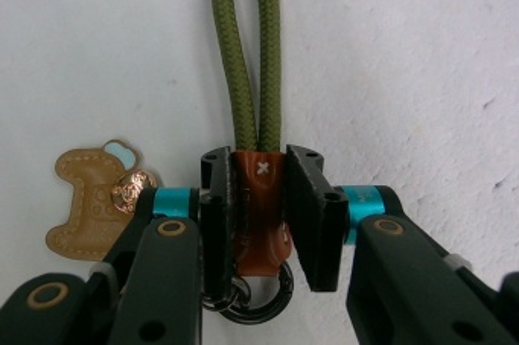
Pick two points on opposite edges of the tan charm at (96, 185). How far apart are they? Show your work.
Actual size ≈ 4.5 cm
Opposite edges: (50, 249), (126, 144)
Size in pixels = √((126 - 50)² + (249 - 144)²) = 130 px
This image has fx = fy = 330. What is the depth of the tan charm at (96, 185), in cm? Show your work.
Depth = focal length · actual size / size in pixels = 330 · 4.5 / 130 = 11.4 cm
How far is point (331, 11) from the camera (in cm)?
11.3
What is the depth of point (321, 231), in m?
0.072
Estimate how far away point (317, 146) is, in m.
0.114
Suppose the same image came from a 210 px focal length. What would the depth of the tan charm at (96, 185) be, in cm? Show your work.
Depth = focal length · actual size / size in pixels = 210 · 4.5 / 130 = 7.3 cm
